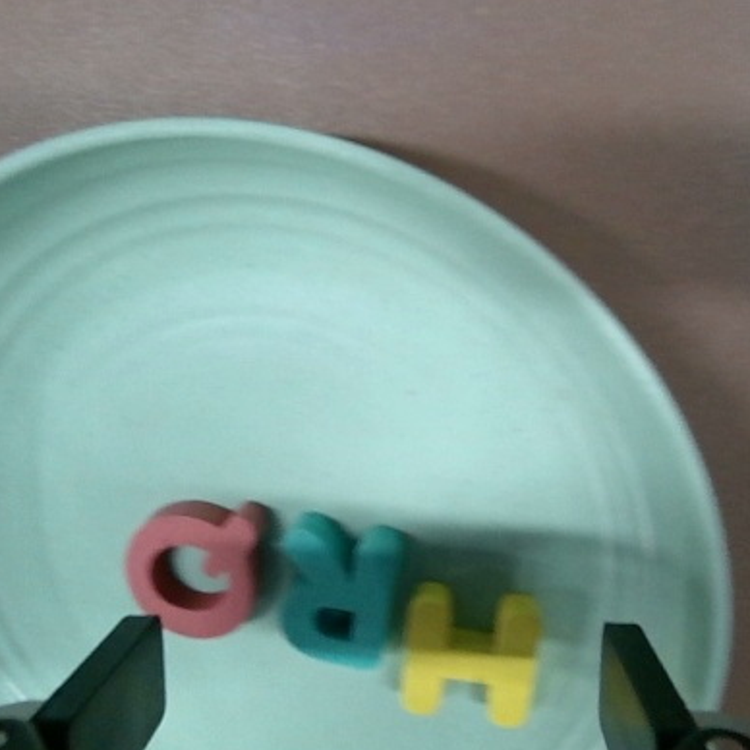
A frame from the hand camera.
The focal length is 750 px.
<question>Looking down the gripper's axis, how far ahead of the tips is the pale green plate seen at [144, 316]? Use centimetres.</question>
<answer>It's 0.9 cm.</answer>
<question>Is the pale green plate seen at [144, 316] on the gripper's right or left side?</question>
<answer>Left, as far as I can tell.</answer>
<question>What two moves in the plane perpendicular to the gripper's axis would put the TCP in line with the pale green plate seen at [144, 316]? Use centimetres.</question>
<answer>Move 5.4 cm to the left and 7.5 cm up.</answer>
